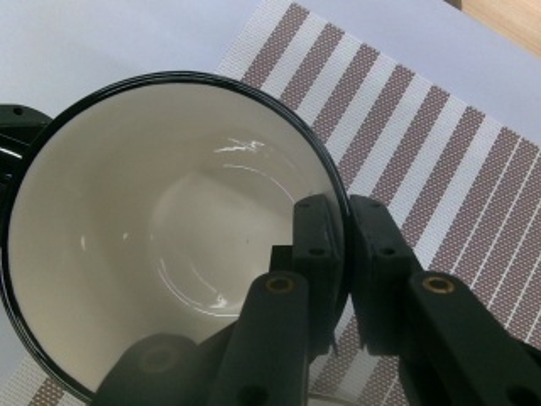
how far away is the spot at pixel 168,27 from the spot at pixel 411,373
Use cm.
approx. 20.7 cm
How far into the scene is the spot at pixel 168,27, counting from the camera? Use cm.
approx. 20.7 cm
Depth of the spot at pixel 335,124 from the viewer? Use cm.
approx. 19.7 cm
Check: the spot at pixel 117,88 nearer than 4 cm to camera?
no
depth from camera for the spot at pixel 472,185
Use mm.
approx. 191 mm
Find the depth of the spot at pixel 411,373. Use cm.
approx. 6.9 cm
